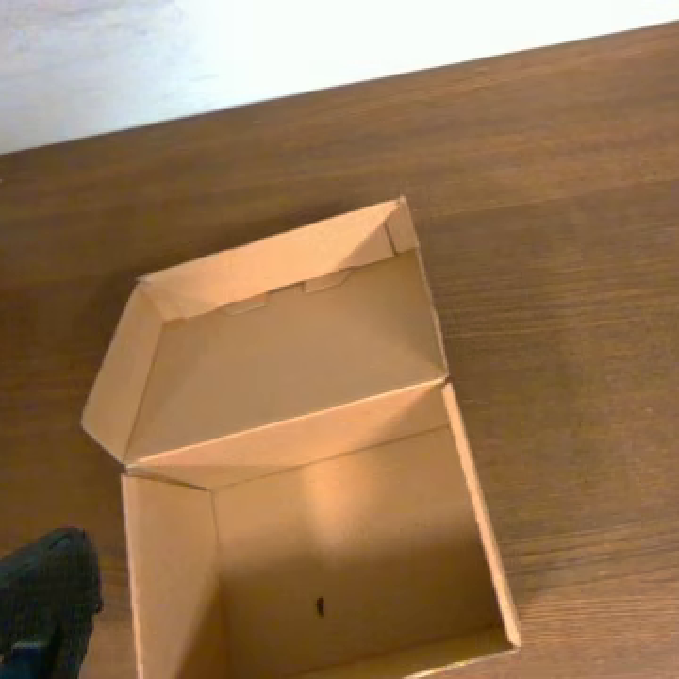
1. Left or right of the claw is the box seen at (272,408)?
left
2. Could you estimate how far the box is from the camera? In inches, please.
~13.9 inches
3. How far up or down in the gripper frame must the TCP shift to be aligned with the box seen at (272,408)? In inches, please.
down by 4.6 inches
